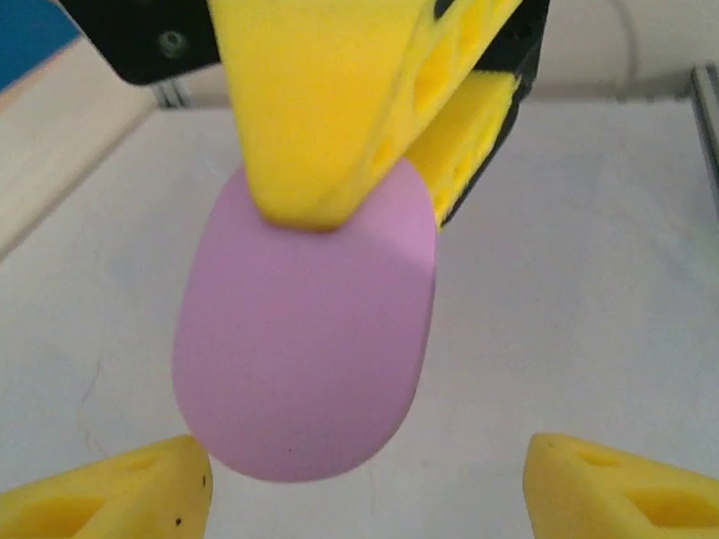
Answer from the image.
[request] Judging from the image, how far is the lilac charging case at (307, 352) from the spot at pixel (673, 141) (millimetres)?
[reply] 540
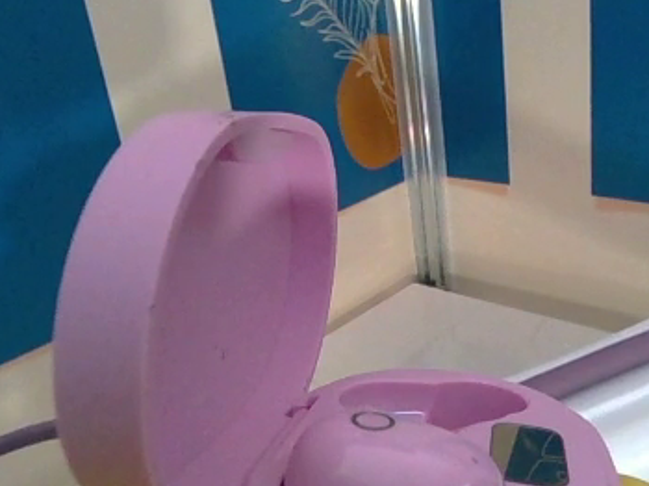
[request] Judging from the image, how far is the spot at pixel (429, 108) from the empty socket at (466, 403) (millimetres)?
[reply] 859
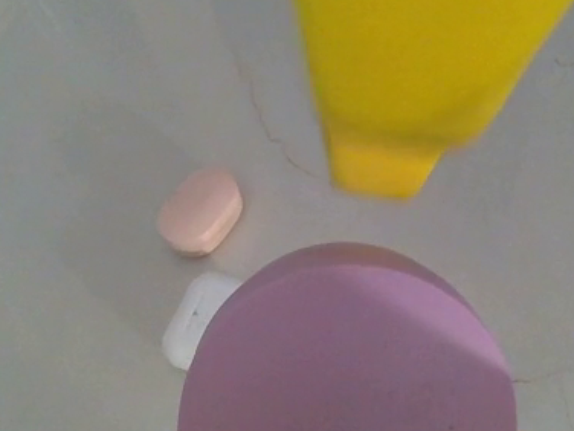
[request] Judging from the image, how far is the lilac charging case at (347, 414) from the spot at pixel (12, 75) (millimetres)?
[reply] 542
